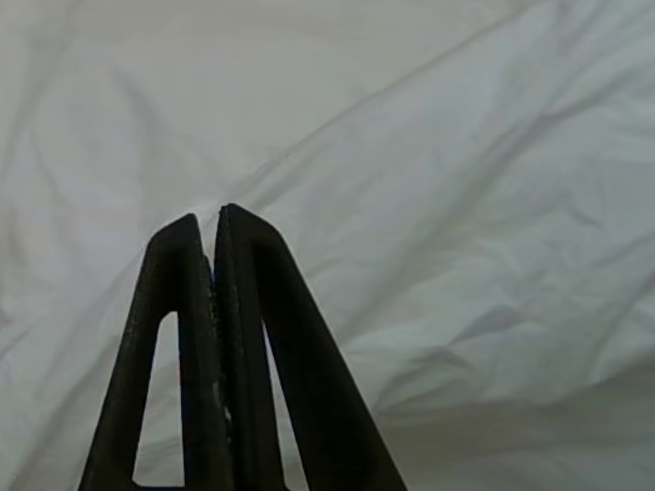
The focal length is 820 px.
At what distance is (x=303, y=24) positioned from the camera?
537 millimetres

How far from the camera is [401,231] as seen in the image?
35.6 cm

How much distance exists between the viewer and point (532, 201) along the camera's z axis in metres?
0.366

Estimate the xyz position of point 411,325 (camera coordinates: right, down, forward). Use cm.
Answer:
(3.4, 3.4, 36.7)

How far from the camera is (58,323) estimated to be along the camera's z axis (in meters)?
0.356

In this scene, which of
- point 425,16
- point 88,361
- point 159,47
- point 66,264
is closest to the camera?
point 88,361

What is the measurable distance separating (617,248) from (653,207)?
0.020 metres

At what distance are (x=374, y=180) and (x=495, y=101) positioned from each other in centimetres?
5.8

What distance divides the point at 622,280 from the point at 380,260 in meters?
0.098

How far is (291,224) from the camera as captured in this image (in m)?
0.355

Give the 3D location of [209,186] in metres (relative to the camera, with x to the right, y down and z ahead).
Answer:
(-0.066, -0.034, 0.459)

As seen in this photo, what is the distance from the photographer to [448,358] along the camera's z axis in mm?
372

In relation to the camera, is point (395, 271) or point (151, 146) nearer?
point (395, 271)

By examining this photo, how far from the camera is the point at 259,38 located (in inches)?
20.32

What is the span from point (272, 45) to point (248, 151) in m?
0.082

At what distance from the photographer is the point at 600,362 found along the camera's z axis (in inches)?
15.43

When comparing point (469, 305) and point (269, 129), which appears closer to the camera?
point (469, 305)

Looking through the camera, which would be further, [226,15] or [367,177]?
[226,15]

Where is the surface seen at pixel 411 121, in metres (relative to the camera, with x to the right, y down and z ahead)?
(0.033, -0.052, 0.359)

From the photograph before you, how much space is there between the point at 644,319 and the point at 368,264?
0.125 metres

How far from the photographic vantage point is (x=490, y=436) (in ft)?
1.761

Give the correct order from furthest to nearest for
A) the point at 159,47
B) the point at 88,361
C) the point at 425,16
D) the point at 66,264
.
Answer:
the point at 425,16
the point at 159,47
the point at 66,264
the point at 88,361

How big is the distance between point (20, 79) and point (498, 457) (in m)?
0.380
